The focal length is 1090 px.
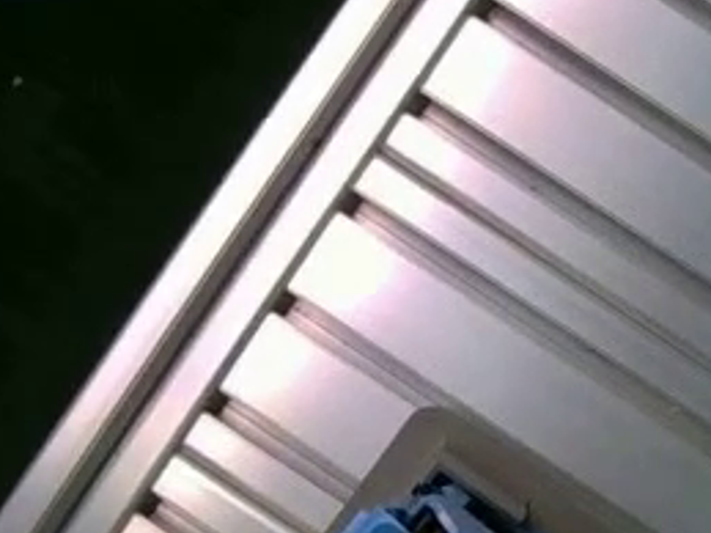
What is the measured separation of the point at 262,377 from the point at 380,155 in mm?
84

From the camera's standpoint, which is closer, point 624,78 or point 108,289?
point 624,78

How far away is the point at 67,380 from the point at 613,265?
37.39 inches

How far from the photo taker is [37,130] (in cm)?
127.2

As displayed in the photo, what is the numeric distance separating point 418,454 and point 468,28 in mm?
143

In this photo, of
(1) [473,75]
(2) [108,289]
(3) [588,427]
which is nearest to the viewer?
(3) [588,427]

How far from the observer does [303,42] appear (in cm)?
123.3

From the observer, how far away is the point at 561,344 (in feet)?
1.173

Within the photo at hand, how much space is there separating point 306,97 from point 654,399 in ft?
0.504

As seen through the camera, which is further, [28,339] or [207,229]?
[28,339]

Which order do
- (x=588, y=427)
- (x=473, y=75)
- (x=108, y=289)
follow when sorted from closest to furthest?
(x=588, y=427), (x=473, y=75), (x=108, y=289)

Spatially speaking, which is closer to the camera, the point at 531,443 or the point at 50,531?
the point at 531,443

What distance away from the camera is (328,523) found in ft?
1.166

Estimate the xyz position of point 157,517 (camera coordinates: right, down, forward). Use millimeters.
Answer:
(-65, 84, 371)

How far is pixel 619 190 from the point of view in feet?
1.180

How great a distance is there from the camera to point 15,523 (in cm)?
37.1

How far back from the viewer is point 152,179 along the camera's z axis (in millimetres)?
1237

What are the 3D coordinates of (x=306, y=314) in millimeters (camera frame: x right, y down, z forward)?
(-16, 17, 373)

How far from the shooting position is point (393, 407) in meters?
0.360

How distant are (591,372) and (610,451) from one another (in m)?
0.027

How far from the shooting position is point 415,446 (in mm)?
350

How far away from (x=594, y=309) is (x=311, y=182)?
0.103 metres

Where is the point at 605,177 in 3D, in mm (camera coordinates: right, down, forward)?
(83, -30, 361)
